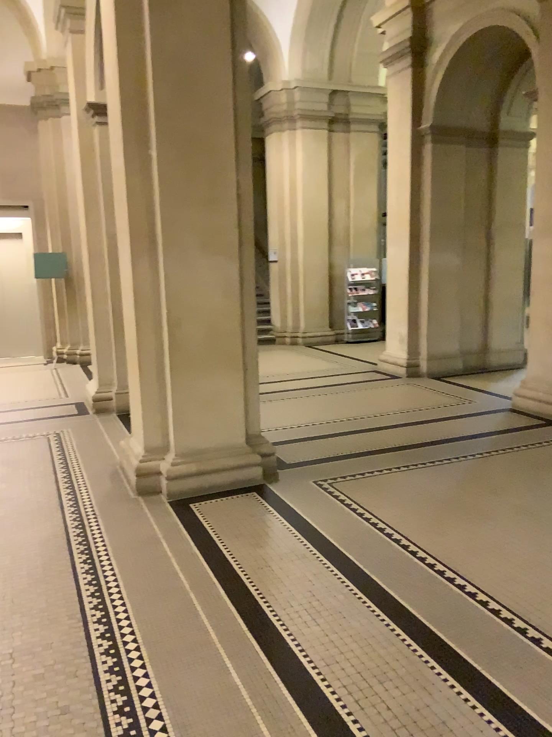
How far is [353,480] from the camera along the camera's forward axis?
175 inches

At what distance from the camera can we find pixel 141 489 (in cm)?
439

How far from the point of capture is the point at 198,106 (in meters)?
4.02

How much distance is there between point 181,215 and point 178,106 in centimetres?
70

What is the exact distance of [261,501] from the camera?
13.6 feet

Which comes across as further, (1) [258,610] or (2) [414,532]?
(2) [414,532]

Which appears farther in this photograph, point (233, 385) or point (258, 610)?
point (233, 385)

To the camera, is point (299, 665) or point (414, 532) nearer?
point (299, 665)

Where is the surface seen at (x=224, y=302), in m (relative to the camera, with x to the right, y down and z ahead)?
(-0.36, -0.41, 4.30)

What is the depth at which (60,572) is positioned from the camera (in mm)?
3217

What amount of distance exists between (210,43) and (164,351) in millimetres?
2051

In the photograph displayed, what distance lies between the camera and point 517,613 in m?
2.76

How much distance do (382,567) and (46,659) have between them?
166 centimetres

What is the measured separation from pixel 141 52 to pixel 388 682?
3.76 meters

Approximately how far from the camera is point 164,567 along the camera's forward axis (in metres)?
3.25

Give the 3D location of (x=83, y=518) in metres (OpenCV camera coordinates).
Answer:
(-1.22, 1.00, 3.89)

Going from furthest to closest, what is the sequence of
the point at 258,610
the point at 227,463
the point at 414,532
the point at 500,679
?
the point at 227,463 → the point at 414,532 → the point at 258,610 → the point at 500,679

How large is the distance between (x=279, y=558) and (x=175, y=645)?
86cm

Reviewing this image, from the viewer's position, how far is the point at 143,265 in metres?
4.14

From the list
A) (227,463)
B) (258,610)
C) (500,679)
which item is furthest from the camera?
(227,463)

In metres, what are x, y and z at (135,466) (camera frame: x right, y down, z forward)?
(-1.02, 0.78, 4.48)

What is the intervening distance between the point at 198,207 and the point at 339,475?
2.18 meters

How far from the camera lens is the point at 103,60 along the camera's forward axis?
4.34 meters
